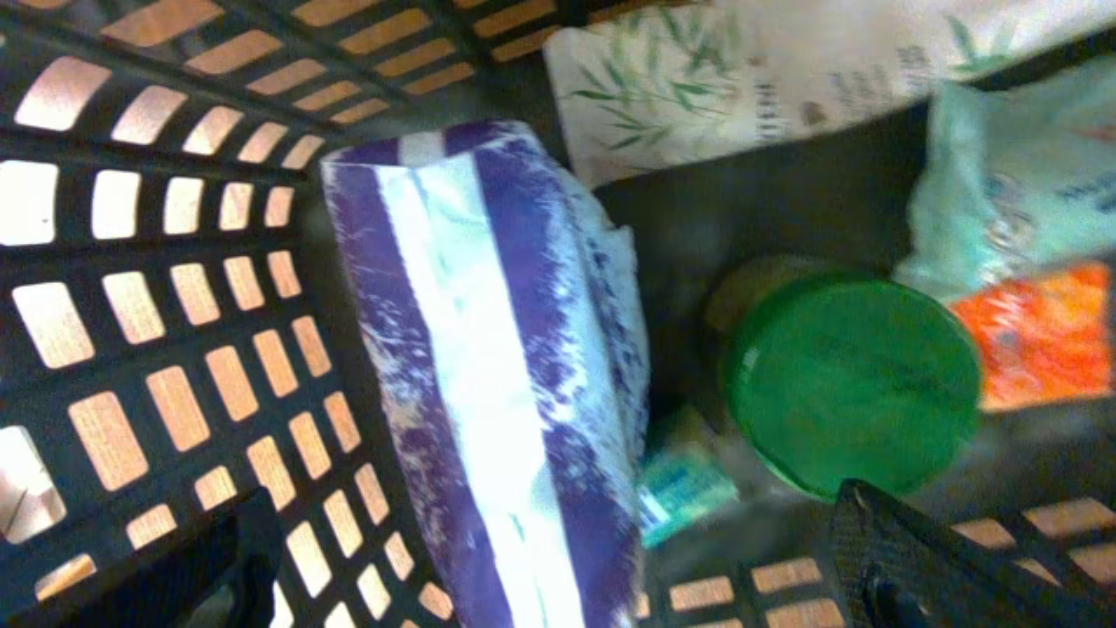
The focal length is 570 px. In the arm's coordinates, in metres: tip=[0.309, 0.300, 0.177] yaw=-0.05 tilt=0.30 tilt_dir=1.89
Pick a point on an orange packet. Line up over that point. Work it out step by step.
Orange packet: pixel (1045, 332)
Where the gripper would land: (574, 428)
Gap right in the picture ≈ 0.165 m
Gap up in the picture ≈ 0.010 m
Picture right, in the arm's axes = (cos(yaw), sin(yaw)) = (cos(-0.05), sin(-0.05)) = (0.999, -0.050)
Picture up, in the arm's axes = (-sin(yaw), cos(yaw)) = (0.050, 0.999)
Move = gap right × picture right + gap up × picture up = 0.165 × (0.999, -0.050) + 0.010 × (0.050, 0.999) = (0.165, 0.002) m
Goal = tip + move = (0.309, 0.300) + (0.165, 0.002) = (0.474, 0.302) m
Distance to move = √(0.165² + 0.002²) = 0.165 m
Lined up before the move (within 0.02 m)? 0.165 ≥ 0.02, so no
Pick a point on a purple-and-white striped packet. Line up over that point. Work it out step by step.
Purple-and-white striped packet: pixel (497, 384)
Where the gripper would land: (574, 428)
Gap right in the picture ≈ -0.019 m
Gap up in the picture ≈ 0.010 m
Picture right, in the arm's axes = (cos(yaw), sin(yaw)) = (cos(-0.05), sin(-0.05)) = (0.999, -0.050)
Picture up, in the arm's axes = (-sin(yaw), cos(yaw)) = (0.050, 0.999)
Move = gap right × picture right + gap up × picture up = -0.019 × (0.999, -0.050) + 0.010 × (0.050, 0.999) = (-0.018, 0.011) m
Goal = tip + move = (0.309, 0.300) + (-0.018, 0.011) = (0.291, 0.311) m
Distance to move = √((-0.018)² + 0.011²) = 0.021 m
Lined up before the move (within 0.02 m)? 0.021 ≥ 0.02, so no
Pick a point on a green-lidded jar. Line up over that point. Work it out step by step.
Green-lidded jar: pixel (853, 388)
Where the gripper would land: (574, 428)
Gap right in the picture ≈ 0.077 m
Gap up in the picture ≈ 0.002 m
Picture right, in the arm's axes = (cos(yaw), sin(yaw)) = (cos(-0.05), sin(-0.05)) = (0.999, -0.050)
Picture up, in the arm's axes = (-sin(yaw), cos(yaw)) = (0.050, 0.999)
Move = gap right × picture right + gap up × picture up = 0.077 × (0.999, -0.050) + 0.002 × (0.050, 0.999) = (0.077, -0.002) m
Goal = tip + move = (0.309, 0.300) + (0.077, -0.002) = (0.386, 0.298) m
Distance to move = √(0.077² + (-0.002)²) = 0.077 m
Lined up before the move (within 0.02 m)? 0.077 ≥ 0.02, so no
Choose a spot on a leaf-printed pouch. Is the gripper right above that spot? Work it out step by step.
Leaf-printed pouch: pixel (768, 79)
Where the gripper would land: (574, 428)
Gap right in the picture ≈ 0.054 m
Gap up in the picture ≈ 0.093 m
Picture right, in the arm's axes = (cos(yaw), sin(yaw)) = (cos(-0.05), sin(-0.05)) = (0.999, -0.050)
Picture up, in the arm's axes = (-sin(yaw), cos(yaw)) = (0.050, 0.999)
Move = gap right × picture right + gap up × picture up = 0.054 × (0.999, -0.050) + 0.093 × (0.050, 0.999) = (0.059, 0.090) m
Goal = tip + move = (0.309, 0.300) + (0.059, 0.090) = (0.368, 0.390) m
Distance to move = √(0.059² + 0.090²) = 0.108 m
Lined up (within 0.02 m)? 0.108 ≥ 0.02, so no
